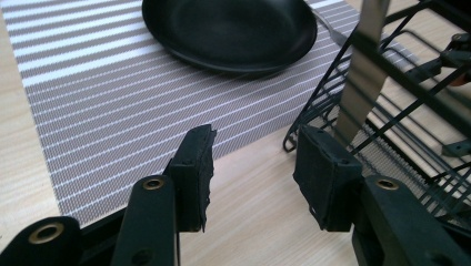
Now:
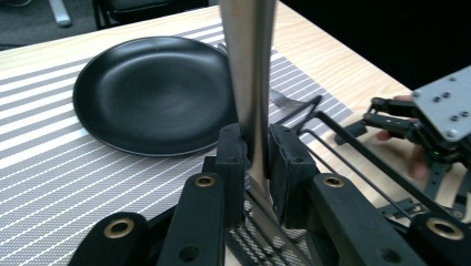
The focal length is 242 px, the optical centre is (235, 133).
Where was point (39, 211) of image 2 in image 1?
[116, 110]
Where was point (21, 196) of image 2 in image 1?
[100, 96]
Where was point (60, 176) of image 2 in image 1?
[133, 83]
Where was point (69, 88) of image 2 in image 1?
[134, 8]
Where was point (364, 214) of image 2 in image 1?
on the gripper
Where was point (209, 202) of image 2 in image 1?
on the gripper
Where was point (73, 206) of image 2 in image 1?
[147, 110]
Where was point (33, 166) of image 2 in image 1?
[108, 72]
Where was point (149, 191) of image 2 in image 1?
[217, 105]
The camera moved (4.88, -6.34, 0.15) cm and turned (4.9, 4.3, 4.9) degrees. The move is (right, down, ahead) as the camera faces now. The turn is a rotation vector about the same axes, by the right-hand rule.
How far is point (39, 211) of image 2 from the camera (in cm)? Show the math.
Same point in image 1: (116, 110)
Lens distortion: small
Corrected for the turn = (116, 110) rotated by (-4.9, -4.3, -4.9) degrees = (92, 142)
Shift in y = 142 − 211 = -69 px
Pixels from centre = 142 − 133 = 9 px
Depth = (focal length × move down − pixels from centre × move ahead) / shift = (242 × (-6.34) − 9 × 0.15) / (-69) = (-1534.28 − 1.35) / (-69) = -1535.63 / (-69) = 22.3 cm
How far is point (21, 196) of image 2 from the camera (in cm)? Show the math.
Same point in image 1: (100, 96)
Lens distortion: small
Corrected for the turn = (100, 96) rotated by (-4.9, -4.3, -4.9) degrees = (74, 129)
Shift in y = 129 − 196 = -67 px
Pixels from centre = 129 − 133 = -4 px
Depth = (focal length × move down − pixels from centre × move ahead) / shift = (242 × (-6.34) − (-4) × 0.15) / (-67) = (-1534.28 − (-0.6)) / (-67) = -1533.68 / (-67) = 22.9 cm
